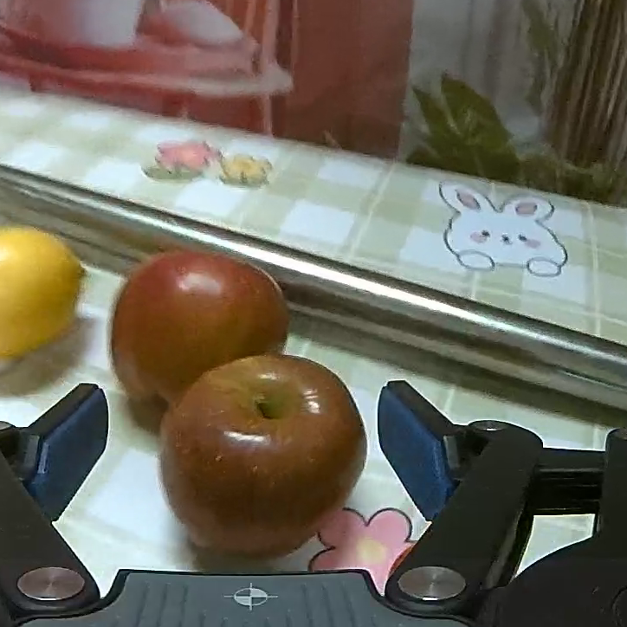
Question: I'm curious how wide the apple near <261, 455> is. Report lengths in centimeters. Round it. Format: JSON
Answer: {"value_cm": 6}

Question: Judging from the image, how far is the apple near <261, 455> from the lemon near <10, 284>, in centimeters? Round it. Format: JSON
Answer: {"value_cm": 13}

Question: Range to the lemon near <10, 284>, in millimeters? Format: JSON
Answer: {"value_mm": 245}

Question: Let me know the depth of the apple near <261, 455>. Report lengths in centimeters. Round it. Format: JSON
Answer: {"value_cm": 17}

